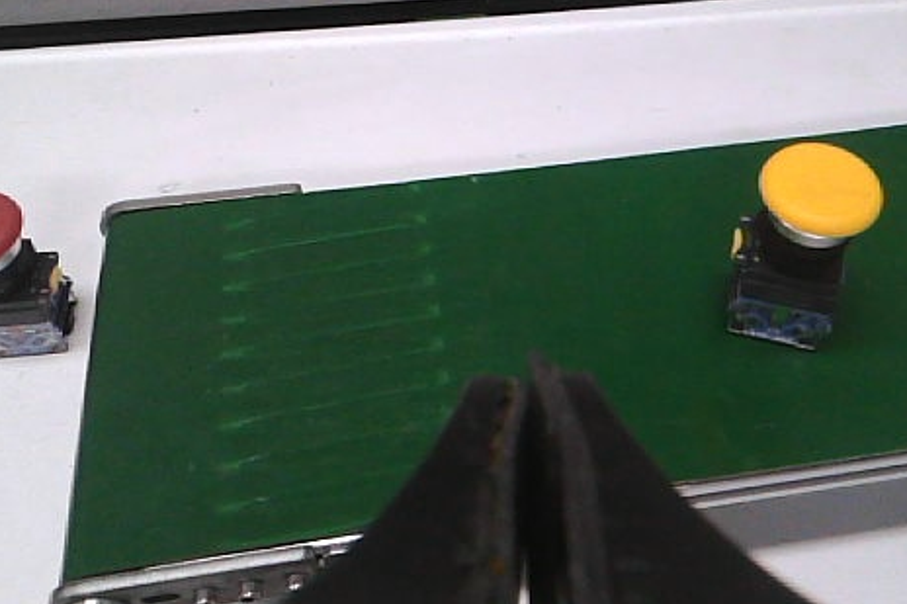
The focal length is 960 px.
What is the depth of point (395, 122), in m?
0.52
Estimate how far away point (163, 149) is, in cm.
50.1
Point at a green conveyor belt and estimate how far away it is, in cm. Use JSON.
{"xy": [292, 341], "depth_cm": 35.3}
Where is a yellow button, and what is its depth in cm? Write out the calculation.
Pixel: (821, 188)
Endpoints: (761, 190), (882, 190)
Size in pixels = 882 − 761 = 121 px
Real size ≈ 3.9 cm
Depth = focal length × real size ÷ size in pixels = 960 × 3.9 ÷ 121 = 30.9 cm
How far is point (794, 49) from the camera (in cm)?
56.2
